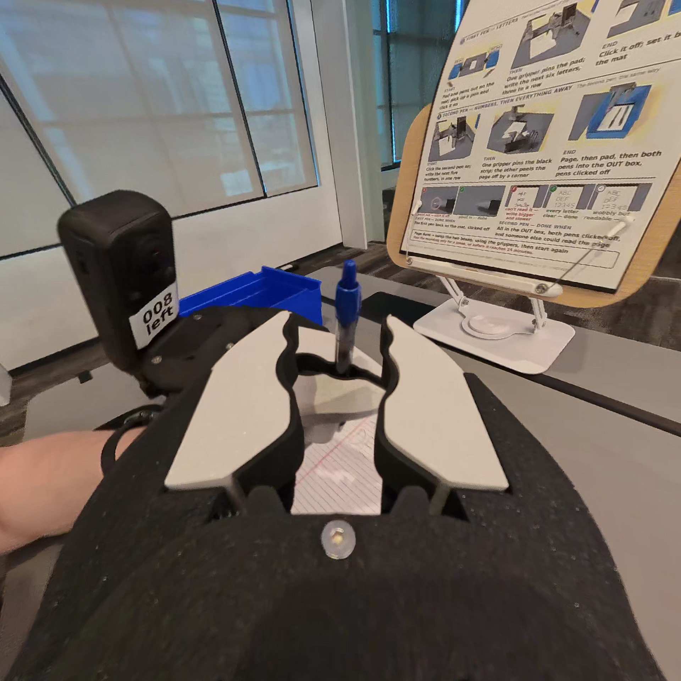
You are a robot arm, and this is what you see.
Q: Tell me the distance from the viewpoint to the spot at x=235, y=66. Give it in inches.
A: About 95.2 inches
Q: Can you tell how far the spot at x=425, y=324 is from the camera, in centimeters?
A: About 54.9 centimeters
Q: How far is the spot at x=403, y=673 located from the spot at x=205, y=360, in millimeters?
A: About 161 millimeters
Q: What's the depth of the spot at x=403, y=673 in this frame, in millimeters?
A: About 36 millimeters
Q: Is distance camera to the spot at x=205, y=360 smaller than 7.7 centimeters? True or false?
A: False
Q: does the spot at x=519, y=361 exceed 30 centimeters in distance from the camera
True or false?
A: True
